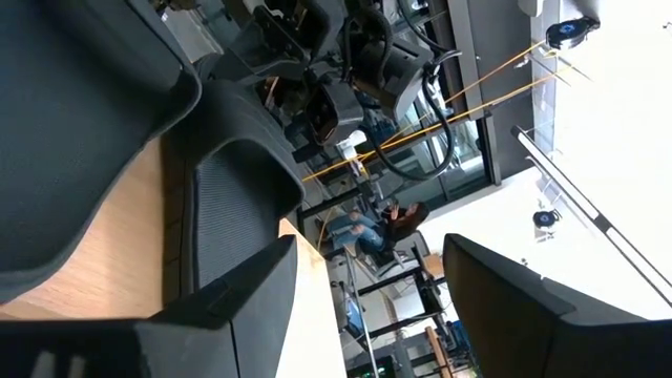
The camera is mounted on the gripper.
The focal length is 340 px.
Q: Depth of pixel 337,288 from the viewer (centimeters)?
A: around 346.7 centimeters
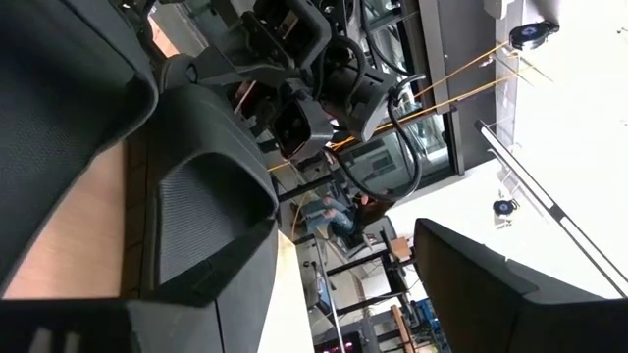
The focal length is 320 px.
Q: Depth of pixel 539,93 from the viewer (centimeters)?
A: around 347.6 centimeters
